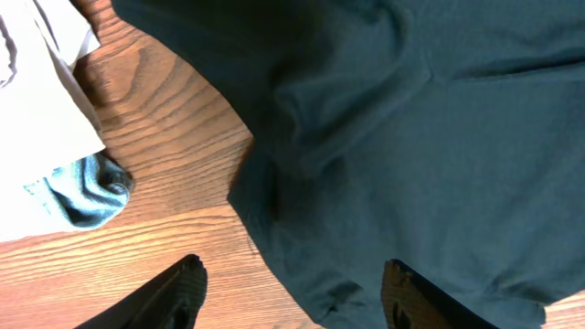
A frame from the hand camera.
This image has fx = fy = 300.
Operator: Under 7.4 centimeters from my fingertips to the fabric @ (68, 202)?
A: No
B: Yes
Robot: A
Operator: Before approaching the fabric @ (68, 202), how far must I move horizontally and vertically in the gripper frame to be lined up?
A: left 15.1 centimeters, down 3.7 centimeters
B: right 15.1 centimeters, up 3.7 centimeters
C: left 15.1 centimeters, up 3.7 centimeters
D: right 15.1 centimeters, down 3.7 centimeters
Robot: A
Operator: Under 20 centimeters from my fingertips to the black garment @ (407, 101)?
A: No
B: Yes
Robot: B
